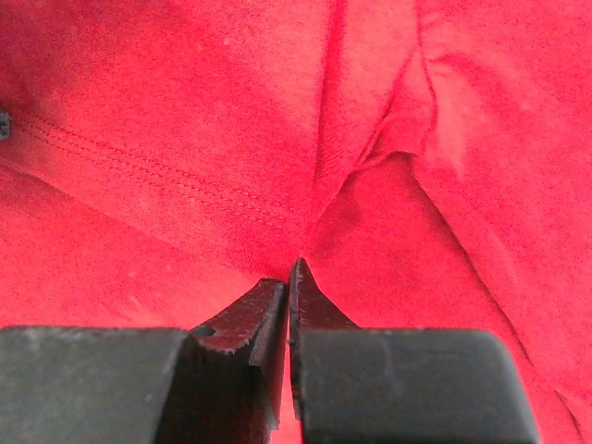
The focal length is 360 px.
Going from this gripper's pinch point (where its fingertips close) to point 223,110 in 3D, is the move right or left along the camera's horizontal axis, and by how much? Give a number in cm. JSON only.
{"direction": "left", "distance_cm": 2.2}

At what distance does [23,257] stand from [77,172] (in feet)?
0.239

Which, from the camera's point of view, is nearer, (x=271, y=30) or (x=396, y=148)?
(x=271, y=30)

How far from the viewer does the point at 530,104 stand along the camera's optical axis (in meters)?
0.145

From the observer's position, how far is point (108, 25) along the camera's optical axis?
12.7 centimetres

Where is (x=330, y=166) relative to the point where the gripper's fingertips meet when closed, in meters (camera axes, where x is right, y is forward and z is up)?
(0.015, -0.014, 0.039)

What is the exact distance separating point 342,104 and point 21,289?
0.593 feet

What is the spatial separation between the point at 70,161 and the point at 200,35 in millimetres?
68

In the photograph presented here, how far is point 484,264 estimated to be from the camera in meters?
0.166

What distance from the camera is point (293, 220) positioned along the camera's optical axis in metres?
0.132

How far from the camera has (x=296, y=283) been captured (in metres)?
0.111

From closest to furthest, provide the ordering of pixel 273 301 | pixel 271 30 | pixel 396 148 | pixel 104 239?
1. pixel 273 301
2. pixel 271 30
3. pixel 396 148
4. pixel 104 239

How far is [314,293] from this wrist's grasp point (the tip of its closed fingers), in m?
0.047

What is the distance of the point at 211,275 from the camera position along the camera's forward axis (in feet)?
0.575

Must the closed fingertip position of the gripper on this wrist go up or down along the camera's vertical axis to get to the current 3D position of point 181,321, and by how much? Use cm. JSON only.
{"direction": "down", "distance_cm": 3.3}

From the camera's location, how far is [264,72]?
12.1 cm

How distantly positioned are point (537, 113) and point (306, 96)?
0.316 feet

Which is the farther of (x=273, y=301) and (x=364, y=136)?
(x=364, y=136)

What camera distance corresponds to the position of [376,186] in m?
0.158

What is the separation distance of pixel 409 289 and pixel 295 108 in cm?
10.4

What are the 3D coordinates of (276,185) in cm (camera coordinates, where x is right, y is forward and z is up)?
(-1.0, 12.9, 1.2)

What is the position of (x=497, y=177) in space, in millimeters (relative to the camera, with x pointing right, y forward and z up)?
(83, 155, 18)

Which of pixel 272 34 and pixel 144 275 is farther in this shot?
pixel 144 275

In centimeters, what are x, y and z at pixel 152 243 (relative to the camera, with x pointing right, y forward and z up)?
(-7.0, 16.9, -1.1)

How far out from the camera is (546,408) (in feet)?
0.677

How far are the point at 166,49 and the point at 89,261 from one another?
0.108m

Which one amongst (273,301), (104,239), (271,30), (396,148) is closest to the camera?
(273,301)
